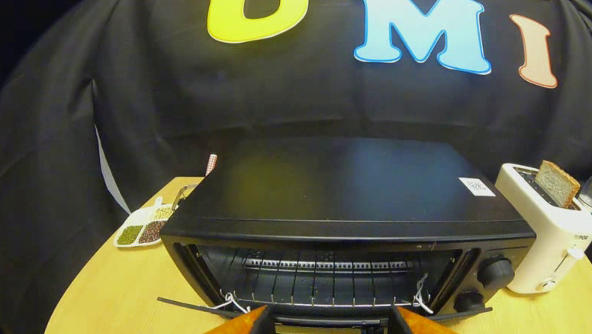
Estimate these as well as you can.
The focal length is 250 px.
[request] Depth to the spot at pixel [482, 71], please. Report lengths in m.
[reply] Around 0.450 m.
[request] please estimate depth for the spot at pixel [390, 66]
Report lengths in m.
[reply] Around 0.509 m.
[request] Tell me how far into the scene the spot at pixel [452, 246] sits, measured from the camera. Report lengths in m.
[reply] Around 0.134 m.
